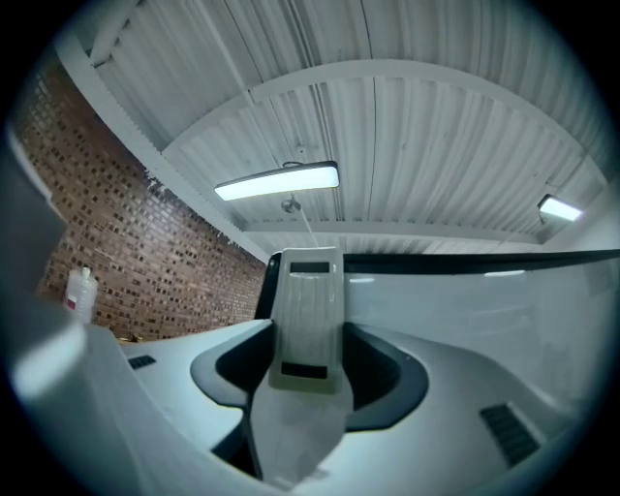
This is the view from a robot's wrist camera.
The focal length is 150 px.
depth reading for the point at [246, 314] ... 2.67 m
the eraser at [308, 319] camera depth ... 0.10 m
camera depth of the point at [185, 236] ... 1.56 m
